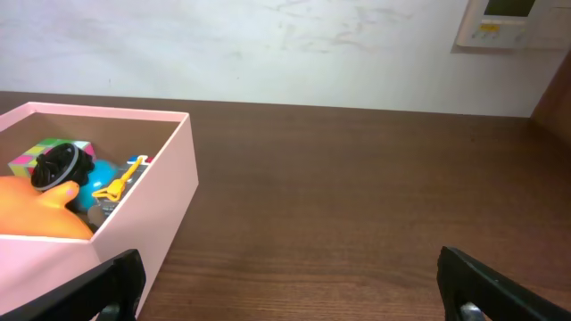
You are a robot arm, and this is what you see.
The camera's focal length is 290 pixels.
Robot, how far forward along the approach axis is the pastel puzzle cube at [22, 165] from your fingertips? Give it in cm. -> About 19.8 cm
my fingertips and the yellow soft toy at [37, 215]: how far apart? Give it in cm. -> About 24.9 cm
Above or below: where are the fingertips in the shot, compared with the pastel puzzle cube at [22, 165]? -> Below
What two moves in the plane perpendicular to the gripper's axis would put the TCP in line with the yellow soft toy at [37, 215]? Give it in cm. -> Left by 20.5 cm and down by 7.0 cm
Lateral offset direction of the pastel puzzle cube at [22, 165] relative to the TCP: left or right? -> Left
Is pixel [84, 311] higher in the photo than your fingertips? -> No
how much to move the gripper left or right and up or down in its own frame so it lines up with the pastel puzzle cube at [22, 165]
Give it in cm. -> Left by 27.5 cm and down by 6.0 cm
